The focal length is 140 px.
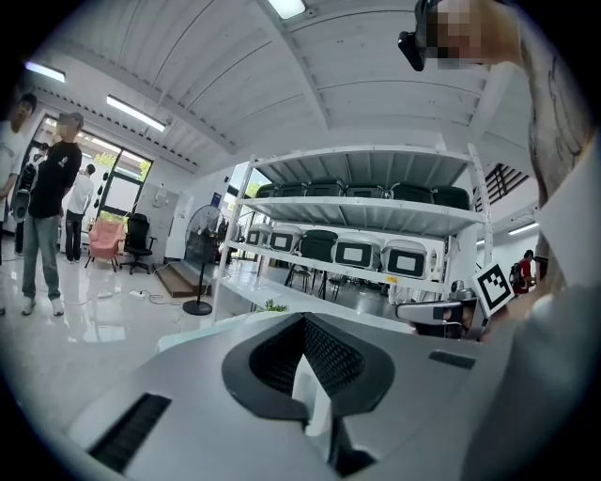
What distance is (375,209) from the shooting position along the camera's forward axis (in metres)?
0.883

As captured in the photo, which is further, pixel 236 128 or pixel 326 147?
pixel 236 128

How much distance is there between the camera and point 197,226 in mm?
1704

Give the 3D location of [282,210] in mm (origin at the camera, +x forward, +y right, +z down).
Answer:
(1404, -188, -300)

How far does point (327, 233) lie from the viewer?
1073 mm

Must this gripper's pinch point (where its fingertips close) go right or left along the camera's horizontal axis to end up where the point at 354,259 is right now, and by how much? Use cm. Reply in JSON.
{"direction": "right", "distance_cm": 34.7}

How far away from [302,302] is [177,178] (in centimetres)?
429.7

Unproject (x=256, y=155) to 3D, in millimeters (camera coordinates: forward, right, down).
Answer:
(2257, -786, -1528)

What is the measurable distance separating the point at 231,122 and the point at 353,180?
2.232m

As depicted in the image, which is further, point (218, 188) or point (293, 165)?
point (218, 188)

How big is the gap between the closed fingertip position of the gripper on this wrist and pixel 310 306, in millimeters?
1107

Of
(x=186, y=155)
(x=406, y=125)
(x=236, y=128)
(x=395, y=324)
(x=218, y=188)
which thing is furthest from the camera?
(x=218, y=188)

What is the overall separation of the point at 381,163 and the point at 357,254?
0.758m

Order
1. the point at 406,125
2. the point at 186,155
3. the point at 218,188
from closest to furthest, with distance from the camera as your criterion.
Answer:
the point at 406,125
the point at 186,155
the point at 218,188

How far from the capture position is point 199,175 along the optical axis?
10.803ft

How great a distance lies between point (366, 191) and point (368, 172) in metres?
0.326

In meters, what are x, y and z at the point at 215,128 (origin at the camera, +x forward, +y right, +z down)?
(1.935, -1.545, -2.042)

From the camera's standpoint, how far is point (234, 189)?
480.3cm

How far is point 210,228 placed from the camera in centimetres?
175.4

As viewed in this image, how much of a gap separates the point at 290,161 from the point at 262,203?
0.479m

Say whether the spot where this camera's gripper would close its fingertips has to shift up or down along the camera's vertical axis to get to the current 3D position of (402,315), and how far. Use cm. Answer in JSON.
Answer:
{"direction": "down", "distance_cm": 7.4}

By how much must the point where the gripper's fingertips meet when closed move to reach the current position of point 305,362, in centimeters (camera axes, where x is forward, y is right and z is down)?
(32.9, 1.1, 40.8)

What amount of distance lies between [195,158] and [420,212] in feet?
15.034

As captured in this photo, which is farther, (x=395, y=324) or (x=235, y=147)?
(x=235, y=147)

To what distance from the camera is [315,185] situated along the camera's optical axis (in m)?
1.083

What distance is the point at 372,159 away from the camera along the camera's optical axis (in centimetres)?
94.1

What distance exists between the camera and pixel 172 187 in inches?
109.73
